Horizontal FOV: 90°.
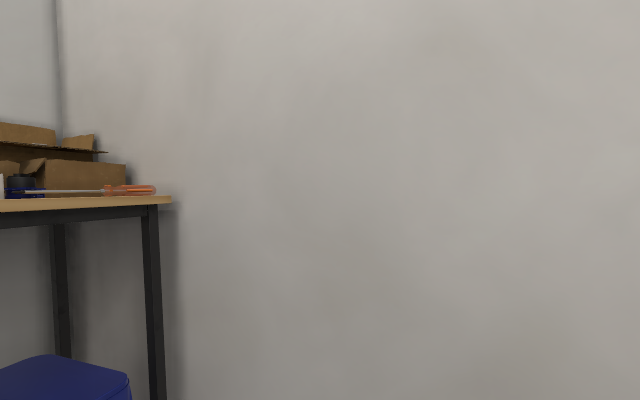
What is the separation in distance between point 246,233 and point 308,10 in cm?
44.8

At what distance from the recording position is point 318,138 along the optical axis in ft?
1.973

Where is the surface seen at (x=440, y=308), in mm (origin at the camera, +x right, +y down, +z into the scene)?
(198, 178, 530)

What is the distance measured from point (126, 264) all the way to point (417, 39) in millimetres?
821

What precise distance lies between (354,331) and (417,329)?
11.2 cm

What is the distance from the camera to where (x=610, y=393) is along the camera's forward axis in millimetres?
449

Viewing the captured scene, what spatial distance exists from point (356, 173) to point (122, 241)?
62.7 centimetres

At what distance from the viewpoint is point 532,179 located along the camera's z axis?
18.72 inches

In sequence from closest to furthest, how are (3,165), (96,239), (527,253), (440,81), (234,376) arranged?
(527,253) < (440,81) < (3,165) < (234,376) < (96,239)

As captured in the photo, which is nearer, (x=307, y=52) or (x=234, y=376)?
(x=307, y=52)

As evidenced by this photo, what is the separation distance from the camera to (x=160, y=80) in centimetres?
74.5

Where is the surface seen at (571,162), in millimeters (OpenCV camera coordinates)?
(357, -53, 457)

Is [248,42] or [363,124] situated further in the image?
[248,42]

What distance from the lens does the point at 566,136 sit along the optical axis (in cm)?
45.8

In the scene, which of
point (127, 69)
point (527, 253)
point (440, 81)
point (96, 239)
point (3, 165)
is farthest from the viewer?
point (96, 239)

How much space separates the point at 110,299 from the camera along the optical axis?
0.835 m

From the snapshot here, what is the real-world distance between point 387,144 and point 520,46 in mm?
236

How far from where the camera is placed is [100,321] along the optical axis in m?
0.853

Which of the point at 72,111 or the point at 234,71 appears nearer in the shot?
the point at 234,71

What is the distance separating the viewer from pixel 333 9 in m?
0.582

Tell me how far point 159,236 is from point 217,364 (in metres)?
0.320

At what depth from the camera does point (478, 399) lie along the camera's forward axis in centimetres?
51.3

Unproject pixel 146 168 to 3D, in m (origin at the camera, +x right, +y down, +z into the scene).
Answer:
(-0.415, -0.075, 0.771)
